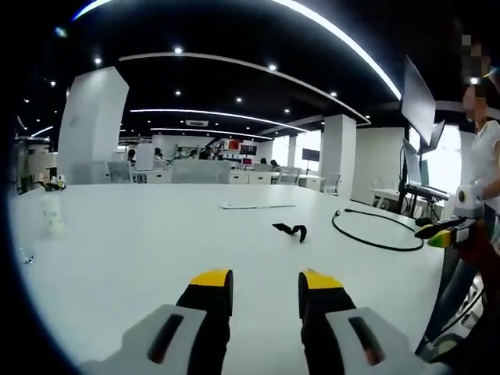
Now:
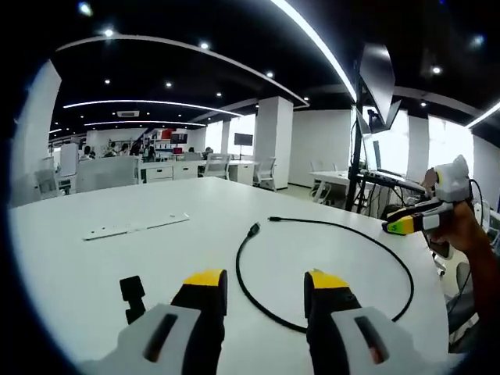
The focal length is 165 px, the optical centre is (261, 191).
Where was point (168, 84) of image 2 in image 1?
[238, 100]
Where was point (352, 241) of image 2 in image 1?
[393, 224]
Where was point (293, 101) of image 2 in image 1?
[356, 118]
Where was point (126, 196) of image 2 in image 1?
[234, 190]
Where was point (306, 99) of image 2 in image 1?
[368, 117]
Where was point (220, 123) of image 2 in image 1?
[287, 137]
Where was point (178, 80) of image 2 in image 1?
[248, 96]
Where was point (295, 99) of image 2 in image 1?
[358, 117]
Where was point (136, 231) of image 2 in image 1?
[262, 208]
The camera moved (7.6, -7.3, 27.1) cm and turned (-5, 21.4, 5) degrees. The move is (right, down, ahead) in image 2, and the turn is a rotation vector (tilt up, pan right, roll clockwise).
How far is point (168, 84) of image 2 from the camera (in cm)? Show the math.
Match in image 1: (238, 100)
Lens distortion: too large to triangulate
Depth by eye: about 300.2 cm
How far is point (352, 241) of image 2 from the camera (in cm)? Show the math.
Match in image 1: (393, 224)
Lens distortion: too large to triangulate
Depth by eye: about 32.4 cm
